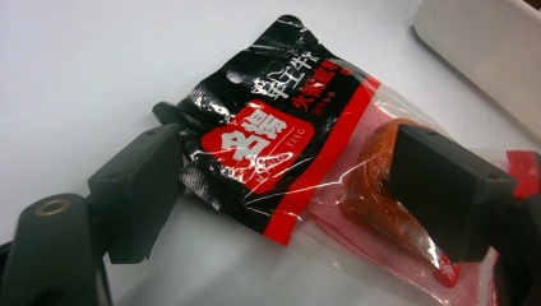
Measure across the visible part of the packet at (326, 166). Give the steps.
Physical span ≈ 13.1 cm
Opposite edges: (208, 78), (491, 289)
Span in pixels = sqrt((491 - 208)^2 + (289 - 78)^2) = 353 px
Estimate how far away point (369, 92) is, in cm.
13.0
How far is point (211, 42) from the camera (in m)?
0.144
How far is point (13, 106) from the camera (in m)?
0.102
